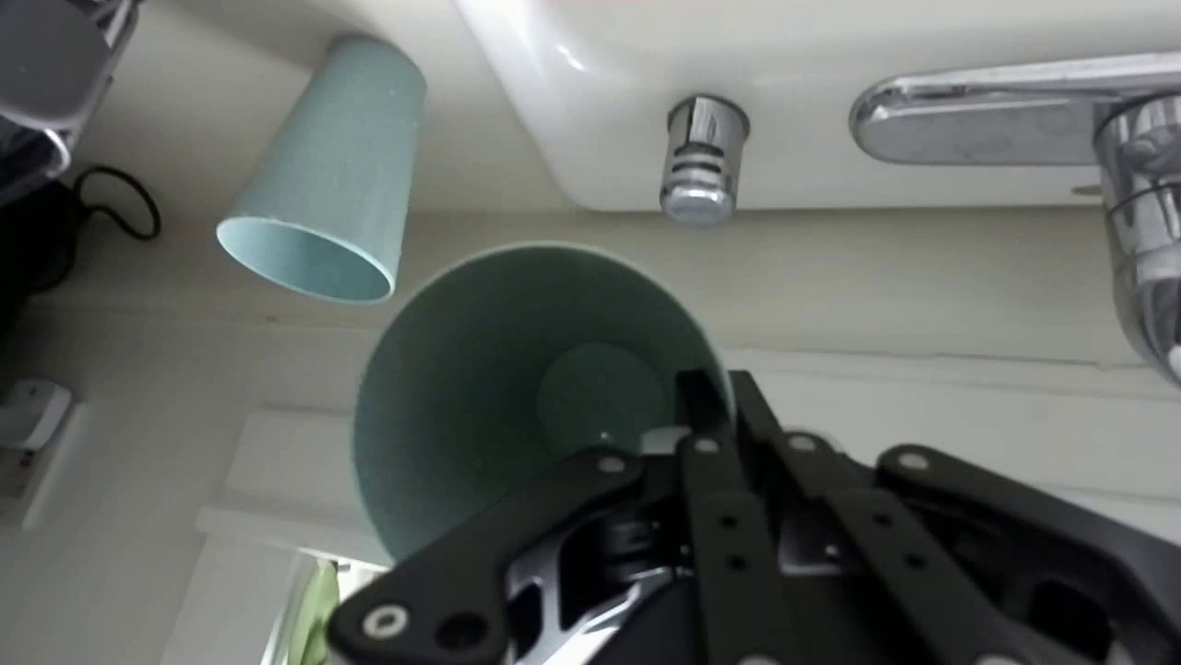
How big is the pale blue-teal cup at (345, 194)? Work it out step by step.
True size ≈ 14.4 cm
Edge pixels: (288, 287), (420, 74)
Size in the image = sqrt((420 - 288)^2 + (287 - 74)^2) = 251 px
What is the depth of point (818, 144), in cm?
37.8
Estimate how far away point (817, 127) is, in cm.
36.8
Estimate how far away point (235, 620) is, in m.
0.50
